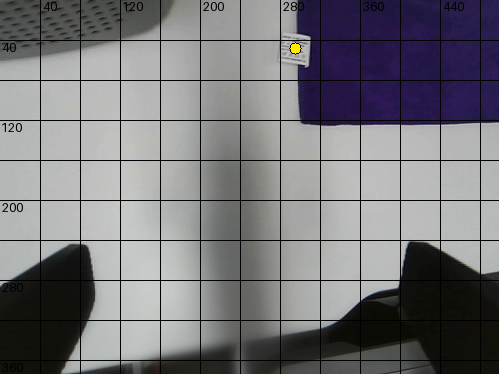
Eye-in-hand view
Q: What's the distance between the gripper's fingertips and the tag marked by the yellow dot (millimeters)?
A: That's about 274 mm.
